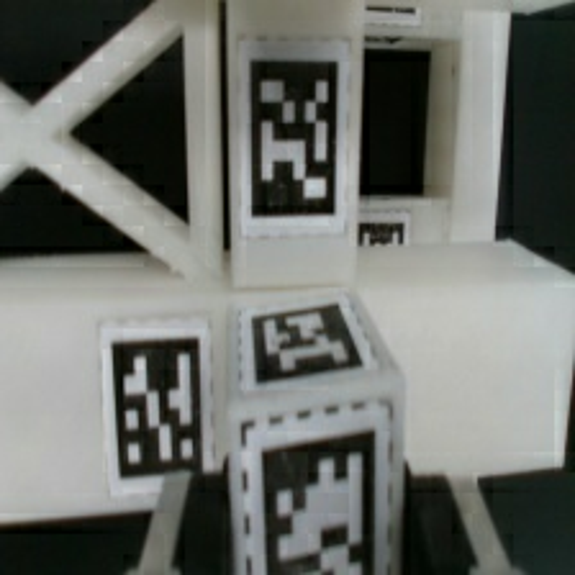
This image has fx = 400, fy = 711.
what is distance of the crossed brace at column 91, row 155 to the camera
(in inches) Leave out the unit.
Answer: 4.1
How far off is the spot at pixel column 296, row 304 from whoever took this picture? (in inches) Leave out the unit.
Answer: 3.8
Depth check: which is nearer the camera, the spot at pixel column 6, row 237 or the tagged post at column 293, row 142?
Answer: tagged post at column 293, row 142
Judging by depth only, is the spot at pixel column 499, row 24 nearer to the viewer than the small upright white tagged block at column 314, row 424? True or false?
Answer: False.
Roughly how far is the tagged post at column 293, row 142 from the spot at pixel column 499, row 24 in the actual scene? (in inches) Leave out the unit.
Answer: 4.9
Let me check the distance from the small upright white tagged block at column 314, row 424 to the spot at pixel column 175, row 286. (in inches) Leave out the unit.
Answer: 1.9
distance from camera to the wide white panel at column 463, row 334? (in inches) Leave out the unit.
Answer: 4.1
